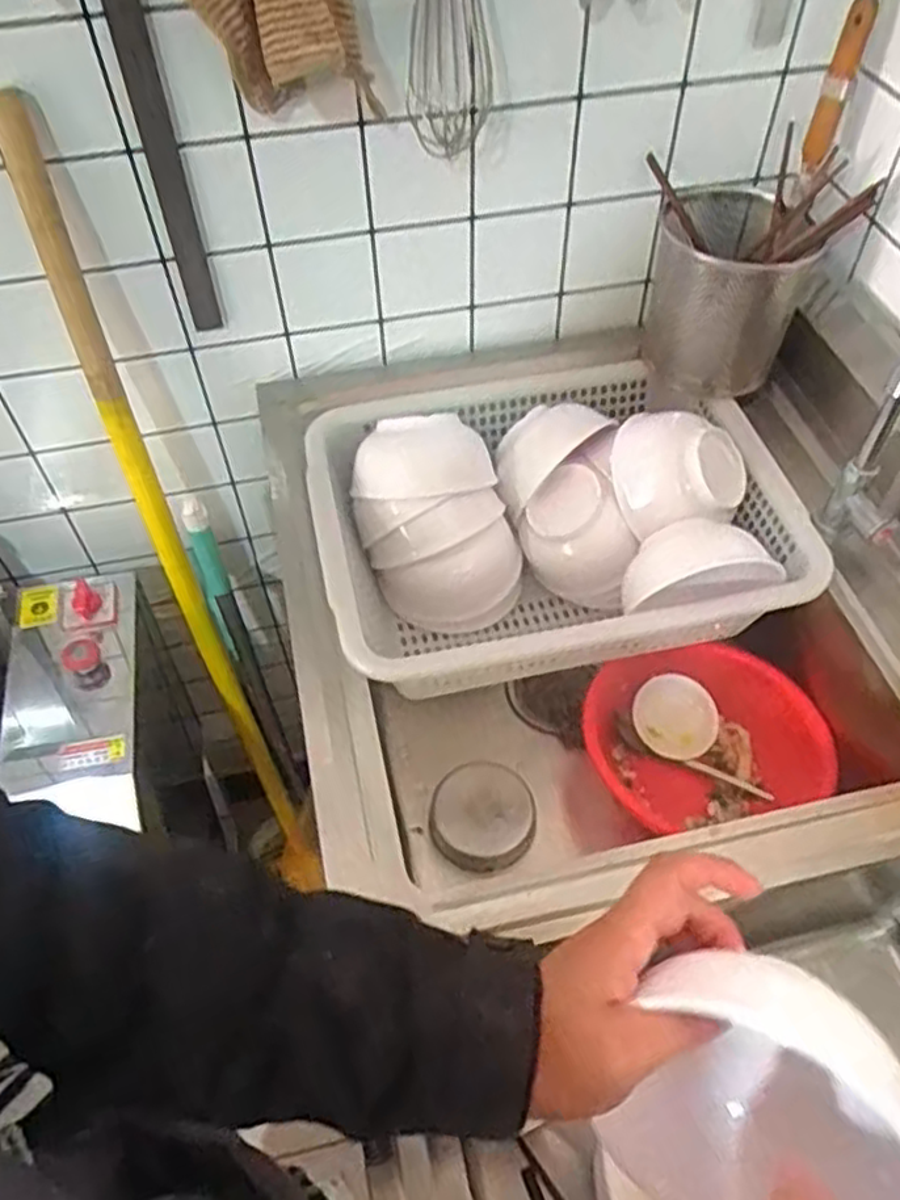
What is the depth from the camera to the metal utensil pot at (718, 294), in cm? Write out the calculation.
Opposite edges: (734, 188), (734, 397)
Actual size across the line of sight ≈ 21.5 cm
Apparent size = 397 - 188 = 209 px
Focal length ≈ 850 px
Distance from the camera = focal length × actual size / apparent size = 850 × 21.5 / 209 = 87.4 cm
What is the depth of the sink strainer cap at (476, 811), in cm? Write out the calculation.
Opposite edges: (482, 761), (482, 875)
Actual size across the line of sight ≈ 10.8 cm
Apparent size = 875 - 761 = 114 px
Distance from the camera = focal length × actual size / apparent size = 850 × 10.8 / 114 = 80.5 cm
